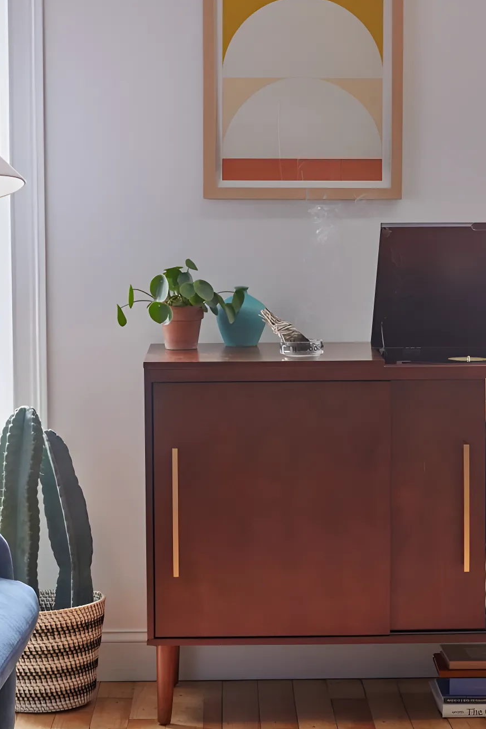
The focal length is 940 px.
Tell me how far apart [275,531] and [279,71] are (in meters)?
1.28

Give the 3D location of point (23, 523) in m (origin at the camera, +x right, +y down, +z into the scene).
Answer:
(-0.58, 0.42, 2.53)

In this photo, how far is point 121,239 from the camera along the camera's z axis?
272cm

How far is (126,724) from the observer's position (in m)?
2.50

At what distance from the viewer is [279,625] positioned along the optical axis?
7.75 feet

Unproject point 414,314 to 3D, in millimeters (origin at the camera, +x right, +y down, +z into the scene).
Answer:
(467, -135, 2546)

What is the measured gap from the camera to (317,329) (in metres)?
2.74

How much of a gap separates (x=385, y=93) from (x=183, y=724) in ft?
5.94

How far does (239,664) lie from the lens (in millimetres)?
2772

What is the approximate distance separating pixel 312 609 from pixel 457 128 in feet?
4.62

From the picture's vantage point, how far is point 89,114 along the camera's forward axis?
2.69 meters

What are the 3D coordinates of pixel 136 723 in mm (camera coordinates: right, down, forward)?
(-280, 946, 2502)

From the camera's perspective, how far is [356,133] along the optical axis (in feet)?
8.76

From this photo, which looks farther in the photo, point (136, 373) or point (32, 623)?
point (136, 373)

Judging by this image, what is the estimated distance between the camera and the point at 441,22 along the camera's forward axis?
2.66 m

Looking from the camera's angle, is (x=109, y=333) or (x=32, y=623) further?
(x=109, y=333)

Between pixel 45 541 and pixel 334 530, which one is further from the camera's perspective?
pixel 45 541

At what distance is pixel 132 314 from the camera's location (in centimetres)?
274

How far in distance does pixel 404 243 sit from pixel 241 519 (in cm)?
81

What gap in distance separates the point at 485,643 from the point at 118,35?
6.56ft

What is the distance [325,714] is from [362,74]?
177 centimetres
